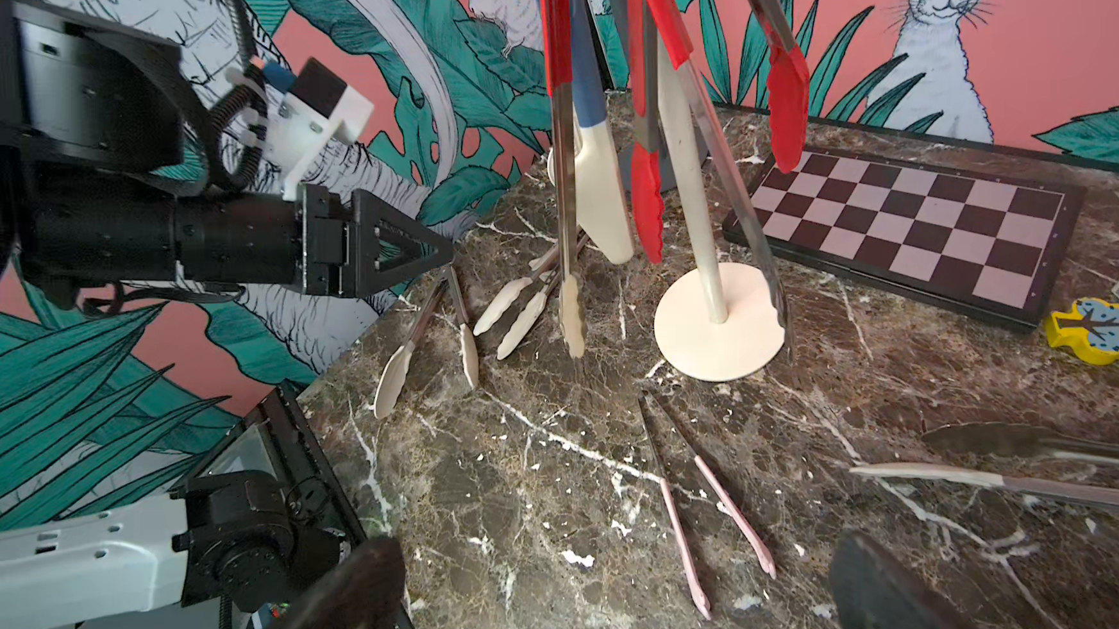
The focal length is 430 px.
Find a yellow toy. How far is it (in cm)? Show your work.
Position in the image: (1105, 332)
Edge pixels: (1092, 363), (1106, 301)
Span in pixels = sqrt((1106 - 1092)^2 + (363 - 301)^2) = 64 px
Physical span ≈ 5.0 cm
Distance from the camera = focal length * physical span / span in pixels = 430 * 5.0 / 64 = 33.6 cm
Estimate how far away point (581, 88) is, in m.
0.227
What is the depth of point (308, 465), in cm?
53.3
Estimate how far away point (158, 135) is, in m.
0.219
